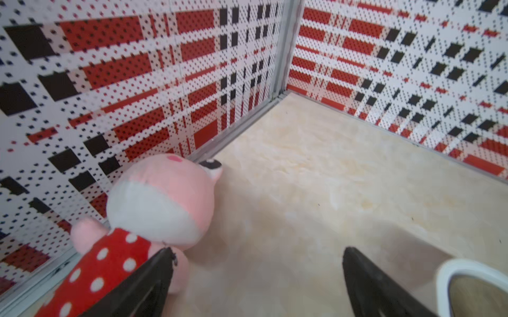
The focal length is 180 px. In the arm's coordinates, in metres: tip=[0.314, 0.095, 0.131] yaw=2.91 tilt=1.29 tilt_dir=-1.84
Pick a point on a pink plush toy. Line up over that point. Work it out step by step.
Pink plush toy: pixel (159, 203)
Spot straight below the gripper: (239, 305)
Gap right in the picture ≈ -0.078 m
Gap up in the picture ≈ 0.053 m
Picture right, in the arm's axes = (cos(yaw), sin(yaw)) = (cos(2.91), sin(2.91)) = (-0.973, 0.230)
Picture up, in the arm's axes = (-sin(yaw), cos(yaw)) = (-0.230, -0.973)
Move = gap right · picture right + gap up · picture up = -0.078 · (-0.973, 0.230) + 0.053 · (-0.230, -0.973) = (0.064, -0.070) m
New position = tip + move = (0.314, 0.095) + (0.064, -0.070) = (0.378, 0.025) m
Length of the move = √(0.064² + (-0.070)²) = 0.095 m
Already lined up (within 0.02 m)? 0.095 ≥ 0.02, so no
